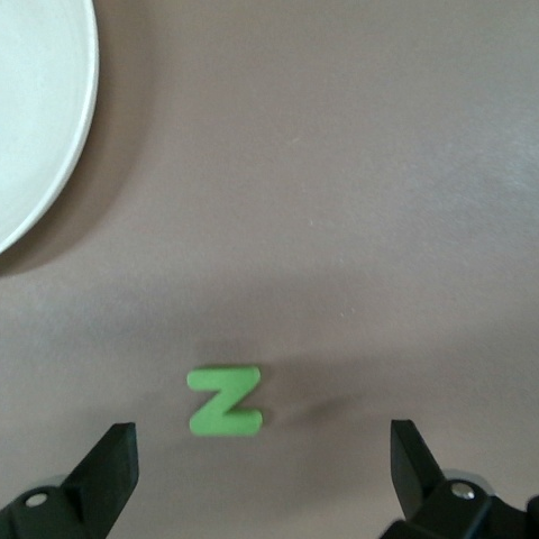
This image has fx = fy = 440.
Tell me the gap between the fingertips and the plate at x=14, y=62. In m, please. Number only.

0.199

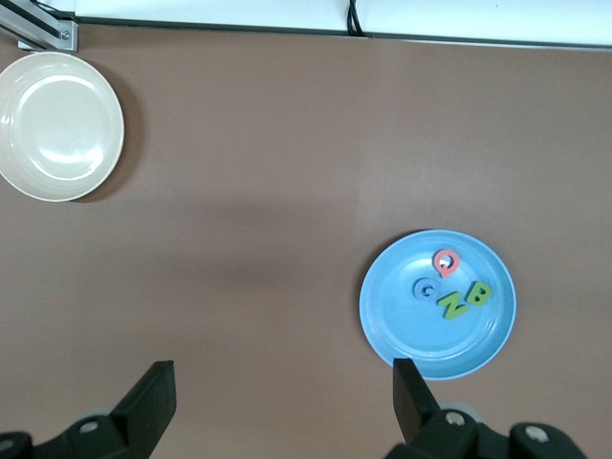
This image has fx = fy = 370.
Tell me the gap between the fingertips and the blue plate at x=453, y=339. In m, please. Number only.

0.397

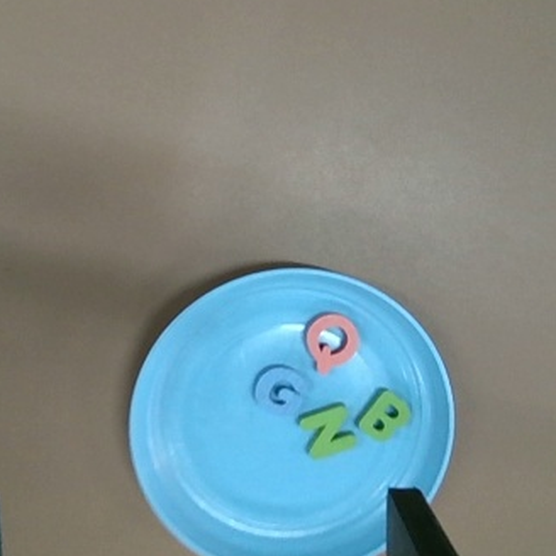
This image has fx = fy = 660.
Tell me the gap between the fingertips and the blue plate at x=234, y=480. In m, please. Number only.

0.268

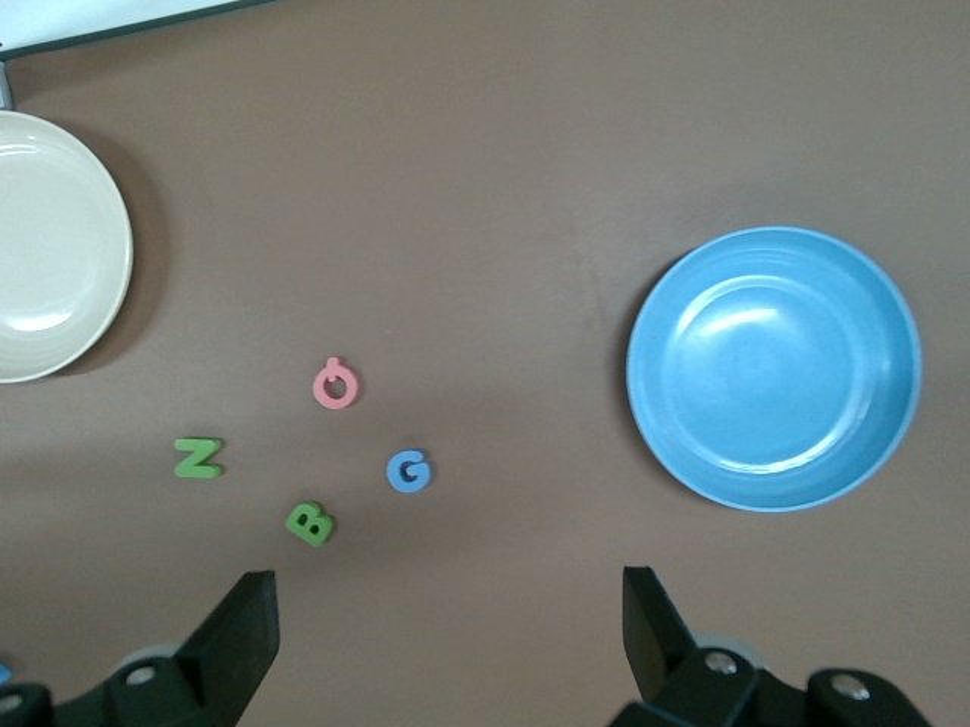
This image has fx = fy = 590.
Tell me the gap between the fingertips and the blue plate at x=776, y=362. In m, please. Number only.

0.343

